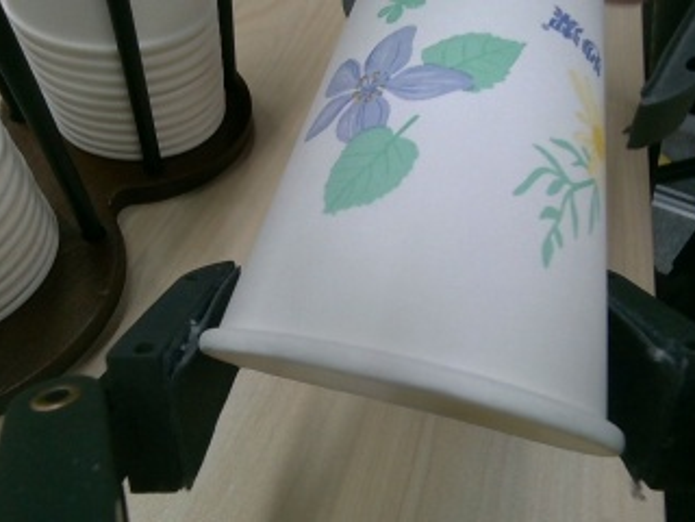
* **pixel 11,312 z-depth:** 15.0 centimetres.
* **viewer distance to pixel 563,27:** 6.7 centimetres.
* **pixel 596,499 minus pixel 183,362 depth:** 8.9 centimetres.
* **pixel 337,477 camera distance:** 14.8 centimetres.
* **pixel 596,499 to pixel 77,294 dist:** 18.7 centimetres.
* **closer: pixel 678,166 or pixel 77,294:** Pixel 77,294.
* **pixel 337,477 / pixel 183,362 distance:** 10.0 centimetres.
* **pixel 678,166 / pixel 563,27 distance:** 128.8 centimetres.
